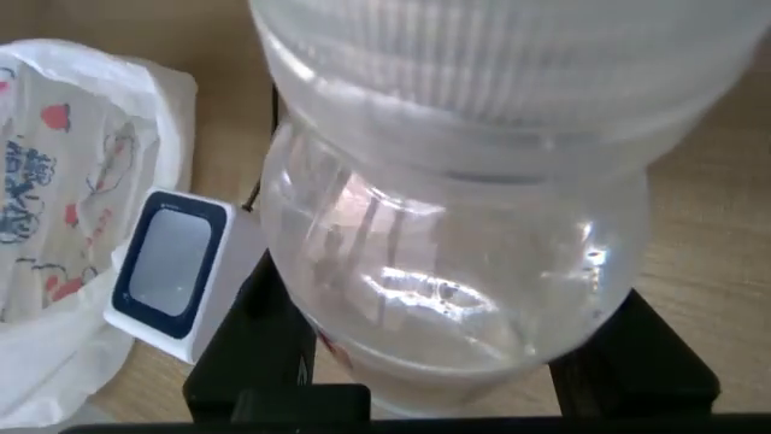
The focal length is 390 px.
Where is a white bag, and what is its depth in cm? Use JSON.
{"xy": [98, 109], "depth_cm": 42.5}
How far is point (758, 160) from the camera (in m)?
0.225
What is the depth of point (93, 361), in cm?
30.9
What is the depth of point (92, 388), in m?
0.305
